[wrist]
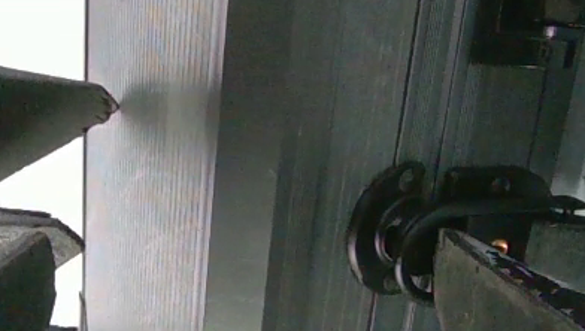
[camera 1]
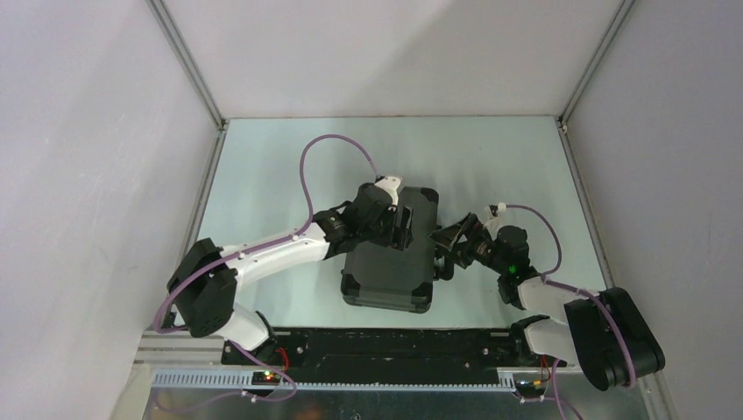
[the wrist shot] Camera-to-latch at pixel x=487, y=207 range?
0.153 m

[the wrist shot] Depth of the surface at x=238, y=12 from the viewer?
0.133 m

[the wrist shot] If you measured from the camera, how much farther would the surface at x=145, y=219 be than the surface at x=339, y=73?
0.073 m

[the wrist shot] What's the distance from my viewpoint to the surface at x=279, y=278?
0.144 m

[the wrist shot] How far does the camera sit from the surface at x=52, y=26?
0.766 m

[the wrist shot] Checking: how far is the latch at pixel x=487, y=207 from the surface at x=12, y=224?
0.123 m

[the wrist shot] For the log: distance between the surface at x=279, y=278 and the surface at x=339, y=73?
0.047 m

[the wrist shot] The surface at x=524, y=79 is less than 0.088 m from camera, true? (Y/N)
N

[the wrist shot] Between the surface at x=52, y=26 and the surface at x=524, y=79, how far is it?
0.717 m

